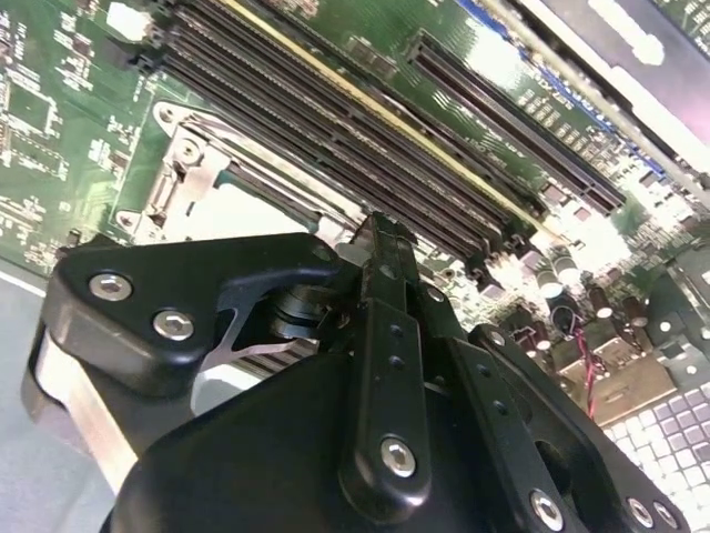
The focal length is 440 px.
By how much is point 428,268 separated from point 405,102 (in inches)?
2.80

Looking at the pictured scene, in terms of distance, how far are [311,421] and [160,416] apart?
0.023m

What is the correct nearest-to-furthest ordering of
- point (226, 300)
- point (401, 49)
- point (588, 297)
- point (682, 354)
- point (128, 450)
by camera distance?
point (128, 450)
point (226, 300)
point (401, 49)
point (682, 354)
point (588, 297)

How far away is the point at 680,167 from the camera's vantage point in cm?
8.1

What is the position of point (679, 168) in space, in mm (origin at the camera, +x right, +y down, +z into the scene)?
(61, -18, 81)

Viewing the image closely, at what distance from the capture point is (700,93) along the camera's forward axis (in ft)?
0.232

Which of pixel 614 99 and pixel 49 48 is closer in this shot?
pixel 614 99

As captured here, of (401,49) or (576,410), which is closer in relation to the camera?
(576,410)

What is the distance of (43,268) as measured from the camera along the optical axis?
0.212 metres

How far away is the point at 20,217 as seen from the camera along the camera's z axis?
0.634 ft

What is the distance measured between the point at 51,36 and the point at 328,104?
0.094 metres

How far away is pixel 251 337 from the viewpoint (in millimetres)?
102

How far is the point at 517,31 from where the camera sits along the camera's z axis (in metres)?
0.069

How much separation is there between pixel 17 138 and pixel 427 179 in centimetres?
15.9

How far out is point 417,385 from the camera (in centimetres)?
7.8

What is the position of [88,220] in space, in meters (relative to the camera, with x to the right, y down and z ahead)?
(-0.116, -0.019, 0.191)

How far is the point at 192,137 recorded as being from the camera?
0.156m

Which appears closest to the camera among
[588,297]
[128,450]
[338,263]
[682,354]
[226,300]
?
[128,450]

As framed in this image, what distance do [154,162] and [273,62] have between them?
6.5cm

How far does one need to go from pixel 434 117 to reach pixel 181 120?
0.088 m

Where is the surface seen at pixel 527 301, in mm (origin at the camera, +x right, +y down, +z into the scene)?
(77, 16, 193)

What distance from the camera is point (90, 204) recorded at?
7.30 inches

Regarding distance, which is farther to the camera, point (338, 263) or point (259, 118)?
point (259, 118)
